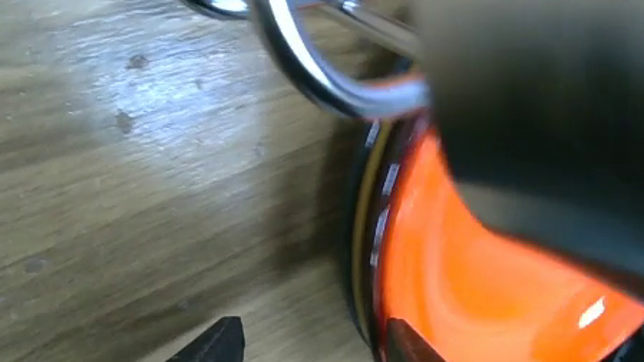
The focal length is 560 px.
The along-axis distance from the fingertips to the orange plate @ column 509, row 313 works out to 1.3 inches.
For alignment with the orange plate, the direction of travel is right.
